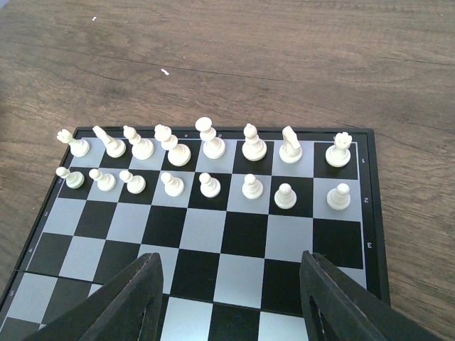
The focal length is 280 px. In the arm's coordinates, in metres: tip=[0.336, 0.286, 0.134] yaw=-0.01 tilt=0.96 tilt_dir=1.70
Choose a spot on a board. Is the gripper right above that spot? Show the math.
Board: pixel (229, 249)
Spot straight below the gripper: (260, 296)
Offset right in the image ≈ -0.020 m
Offset up in the image ≈ 0.032 m
Image right, in the arm's axes = (cos(yaw), sin(yaw)) = (cos(-0.01), sin(-0.01)) = (1.000, -0.010)
Image up, in the arm's axes = (-sin(yaw), cos(yaw)) = (0.010, 1.000)
Move = offset right * image right + offset up * image up = -0.020 * (1.000, -0.010) + 0.032 * (0.010, 1.000) = (-0.020, 0.032) m
Goal = tip + move = (0.336, 0.286) + (-0.020, 0.032) = (0.316, 0.318) m
Length of the move = sqrt((-0.020)^2 + 0.032^2) = 0.038 m
Lined up (within 0.02 m)? 0.038 >= 0.02, so no
